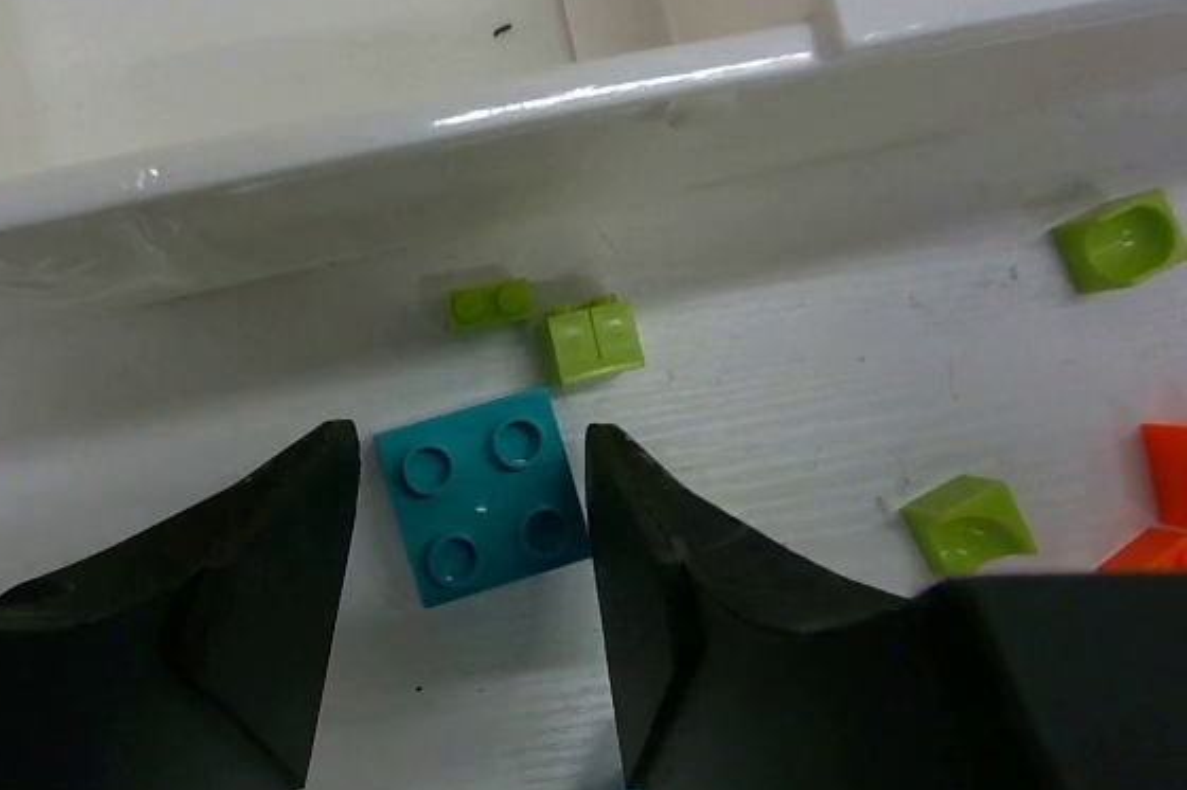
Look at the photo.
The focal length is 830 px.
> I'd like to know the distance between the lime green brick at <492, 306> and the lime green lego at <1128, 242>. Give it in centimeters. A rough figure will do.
They're about 13 cm apart.
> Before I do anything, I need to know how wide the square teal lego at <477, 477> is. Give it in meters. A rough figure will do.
About 0.03 m across.
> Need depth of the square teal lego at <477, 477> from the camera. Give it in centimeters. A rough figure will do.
Roughly 14 cm.
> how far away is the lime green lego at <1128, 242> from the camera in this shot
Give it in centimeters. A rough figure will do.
Roughly 17 cm.
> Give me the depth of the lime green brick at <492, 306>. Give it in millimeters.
Depth: 155 mm.
